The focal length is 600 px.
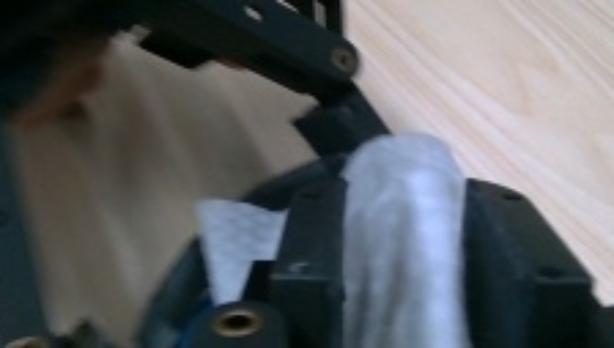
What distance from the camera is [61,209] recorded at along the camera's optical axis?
0.175 metres

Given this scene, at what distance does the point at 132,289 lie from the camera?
0.160 meters

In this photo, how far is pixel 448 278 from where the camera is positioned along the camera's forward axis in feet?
0.288

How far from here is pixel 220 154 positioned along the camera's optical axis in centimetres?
18.3

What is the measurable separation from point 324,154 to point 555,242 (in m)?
0.079

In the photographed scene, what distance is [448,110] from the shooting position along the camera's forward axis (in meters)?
0.189

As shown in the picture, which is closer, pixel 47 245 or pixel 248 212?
pixel 248 212

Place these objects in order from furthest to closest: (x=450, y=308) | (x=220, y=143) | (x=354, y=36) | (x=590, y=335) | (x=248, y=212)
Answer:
(x=354, y=36)
(x=220, y=143)
(x=248, y=212)
(x=450, y=308)
(x=590, y=335)

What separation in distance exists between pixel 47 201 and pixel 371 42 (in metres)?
0.116

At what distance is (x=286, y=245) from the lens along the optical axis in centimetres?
7.6

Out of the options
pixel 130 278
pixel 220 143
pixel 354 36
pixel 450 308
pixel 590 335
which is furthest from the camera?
pixel 354 36

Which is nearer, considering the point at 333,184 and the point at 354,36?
the point at 333,184

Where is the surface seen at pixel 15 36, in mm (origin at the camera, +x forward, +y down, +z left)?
(102, -23, 48)

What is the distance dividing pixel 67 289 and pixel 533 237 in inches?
5.02

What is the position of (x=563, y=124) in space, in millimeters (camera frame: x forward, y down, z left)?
(184, -16, -81)

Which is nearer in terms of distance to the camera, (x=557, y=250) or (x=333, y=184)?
(x=557, y=250)

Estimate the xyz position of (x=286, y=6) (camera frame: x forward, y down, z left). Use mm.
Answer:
(129, -36, 4)

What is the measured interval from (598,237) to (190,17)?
12.2 centimetres

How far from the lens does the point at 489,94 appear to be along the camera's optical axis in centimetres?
19.2

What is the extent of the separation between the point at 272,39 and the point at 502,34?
114 millimetres

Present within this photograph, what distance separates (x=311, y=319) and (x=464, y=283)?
0.030 metres

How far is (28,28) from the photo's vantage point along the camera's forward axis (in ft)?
0.338

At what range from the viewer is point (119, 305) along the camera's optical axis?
0.516ft
